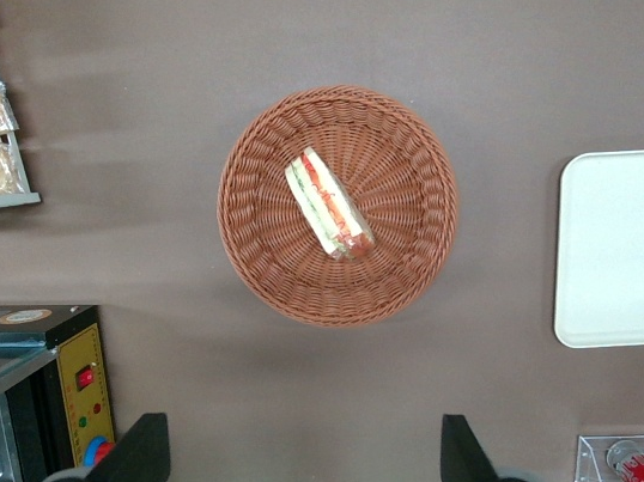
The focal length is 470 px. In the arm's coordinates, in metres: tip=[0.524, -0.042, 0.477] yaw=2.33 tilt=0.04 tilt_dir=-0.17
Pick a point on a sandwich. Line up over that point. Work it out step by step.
Sandwich: at (328, 205)
Spot straight below the gripper: (344, 244)
Offset right in the picture ≈ -0.014 m
Offset up in the picture ≈ 0.058 m
Picture right, in the arm's axes = (cos(yaw), sin(yaw)) = (cos(2.33), sin(2.33)) = (-0.688, 0.725)
Picture up, in the arm's axes = (-sin(yaw), cos(yaw)) = (-0.725, -0.688)
Move = offset right · picture right + offset up · picture up = -0.014 · (-0.688, 0.725) + 0.058 · (-0.725, -0.688) = (-0.032, -0.050) m
New position = tip + move = (0.524, -0.042) + (-0.032, -0.050) = (0.492, -0.092) m
Distance to move = √((-0.032)² + (-0.050)²) = 0.059 m
Lined up before moving (within 0.02 m)? 0.059 ≥ 0.02, so no
